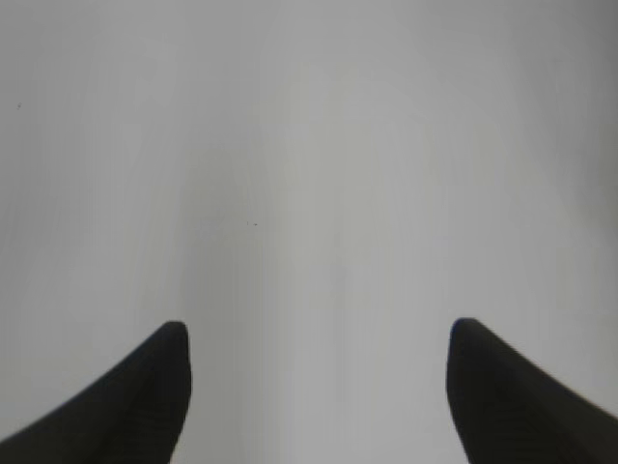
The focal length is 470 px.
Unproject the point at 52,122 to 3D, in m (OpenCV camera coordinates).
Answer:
(-0.191, -0.070, 0.358)

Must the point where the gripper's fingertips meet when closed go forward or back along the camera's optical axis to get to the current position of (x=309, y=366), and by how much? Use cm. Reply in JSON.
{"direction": "forward", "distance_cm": 21.2}

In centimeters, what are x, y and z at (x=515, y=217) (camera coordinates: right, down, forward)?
(15.1, 0.1, 35.1)

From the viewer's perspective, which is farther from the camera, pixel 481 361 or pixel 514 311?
pixel 514 311

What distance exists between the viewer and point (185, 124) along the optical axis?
0.359 meters

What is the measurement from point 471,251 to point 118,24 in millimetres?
319

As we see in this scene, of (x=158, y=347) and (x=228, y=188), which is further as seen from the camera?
(x=228, y=188)

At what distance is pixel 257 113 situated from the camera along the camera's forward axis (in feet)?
1.186

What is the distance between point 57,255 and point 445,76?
316 mm

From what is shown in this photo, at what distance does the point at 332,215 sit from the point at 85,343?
19.5 centimetres

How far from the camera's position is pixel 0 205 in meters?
0.347

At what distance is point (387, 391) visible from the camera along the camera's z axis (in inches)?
12.98

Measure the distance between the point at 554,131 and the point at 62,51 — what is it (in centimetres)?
38.0

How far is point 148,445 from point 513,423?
0.069 meters

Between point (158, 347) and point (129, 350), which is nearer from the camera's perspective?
point (158, 347)

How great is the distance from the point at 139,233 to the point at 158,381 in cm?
26.5

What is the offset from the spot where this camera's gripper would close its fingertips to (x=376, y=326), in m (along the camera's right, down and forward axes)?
(0.045, 0.043, 0.217)

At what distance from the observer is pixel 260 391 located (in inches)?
12.93

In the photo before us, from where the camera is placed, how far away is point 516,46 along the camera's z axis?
0.373 m

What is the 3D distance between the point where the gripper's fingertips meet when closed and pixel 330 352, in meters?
0.222

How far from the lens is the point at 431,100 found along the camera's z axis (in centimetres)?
36.5

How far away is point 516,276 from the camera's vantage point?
0.344m

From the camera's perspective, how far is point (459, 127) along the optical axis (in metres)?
0.362

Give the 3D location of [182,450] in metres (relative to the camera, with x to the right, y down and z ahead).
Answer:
(-0.085, 0.157, 0.322)

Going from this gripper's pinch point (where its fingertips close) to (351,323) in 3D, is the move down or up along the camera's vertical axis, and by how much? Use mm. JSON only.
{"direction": "down", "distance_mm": 41}
